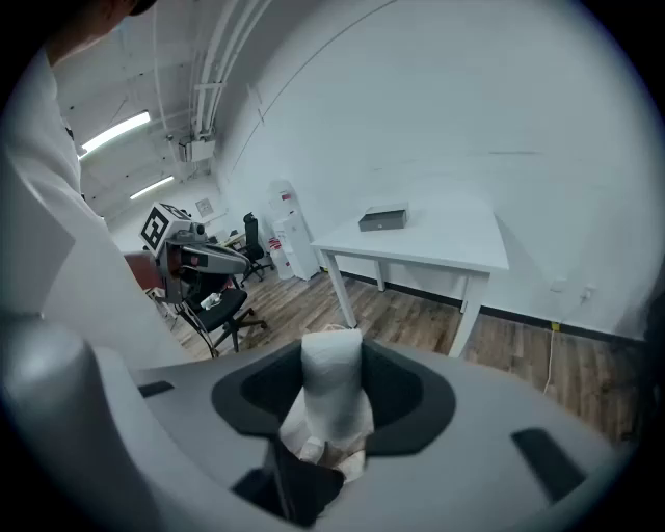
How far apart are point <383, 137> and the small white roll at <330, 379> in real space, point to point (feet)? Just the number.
3.9
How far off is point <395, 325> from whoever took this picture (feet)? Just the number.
3.6
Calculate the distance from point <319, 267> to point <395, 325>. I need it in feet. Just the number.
4.3
